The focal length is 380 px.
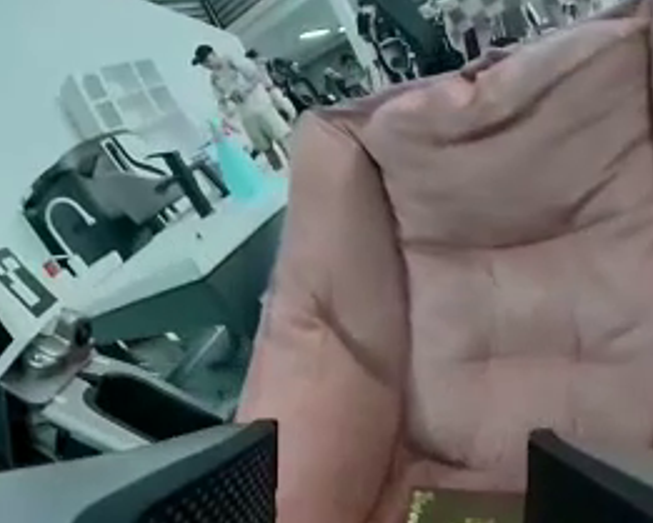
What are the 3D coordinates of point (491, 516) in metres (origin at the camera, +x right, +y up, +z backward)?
(0.165, -0.279, -0.337)

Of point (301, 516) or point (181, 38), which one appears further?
point (181, 38)

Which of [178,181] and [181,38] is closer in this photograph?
[178,181]

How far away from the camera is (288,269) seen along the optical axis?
1.711ft

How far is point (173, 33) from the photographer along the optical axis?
3951 millimetres

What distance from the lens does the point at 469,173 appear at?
410mm

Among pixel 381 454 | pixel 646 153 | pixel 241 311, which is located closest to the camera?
pixel 646 153

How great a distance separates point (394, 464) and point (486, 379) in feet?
0.569

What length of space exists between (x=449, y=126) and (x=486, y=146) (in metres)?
0.051

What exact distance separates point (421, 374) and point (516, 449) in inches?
6.17

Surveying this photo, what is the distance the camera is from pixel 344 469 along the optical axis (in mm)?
435

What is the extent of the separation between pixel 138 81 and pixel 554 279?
3.999 metres

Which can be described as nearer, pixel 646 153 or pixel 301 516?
pixel 646 153

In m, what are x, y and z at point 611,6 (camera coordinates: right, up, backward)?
(0.294, 0.280, -0.282)

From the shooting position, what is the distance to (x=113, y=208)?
1.885 m

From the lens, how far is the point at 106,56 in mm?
3132

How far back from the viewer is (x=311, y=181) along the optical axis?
533mm

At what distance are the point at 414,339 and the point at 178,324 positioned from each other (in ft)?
1.254

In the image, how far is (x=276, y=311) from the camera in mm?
514

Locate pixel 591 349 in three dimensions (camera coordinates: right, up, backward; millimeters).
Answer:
(281, -99, -337)

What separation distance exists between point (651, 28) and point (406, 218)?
0.371 m

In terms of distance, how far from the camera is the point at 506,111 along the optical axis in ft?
1.161

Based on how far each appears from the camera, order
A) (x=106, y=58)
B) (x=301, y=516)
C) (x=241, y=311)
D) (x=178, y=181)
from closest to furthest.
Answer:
(x=301, y=516)
(x=241, y=311)
(x=178, y=181)
(x=106, y=58)
